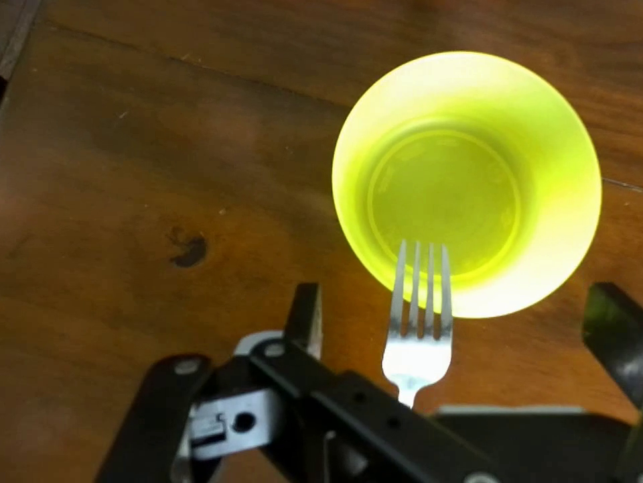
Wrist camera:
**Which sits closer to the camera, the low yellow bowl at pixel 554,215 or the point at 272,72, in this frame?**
The low yellow bowl at pixel 554,215.

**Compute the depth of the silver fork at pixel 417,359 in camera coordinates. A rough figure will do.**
20 cm.

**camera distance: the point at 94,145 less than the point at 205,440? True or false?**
False.

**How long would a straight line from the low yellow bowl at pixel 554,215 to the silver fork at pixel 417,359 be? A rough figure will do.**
10 cm.

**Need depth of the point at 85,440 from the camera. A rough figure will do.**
24 cm.

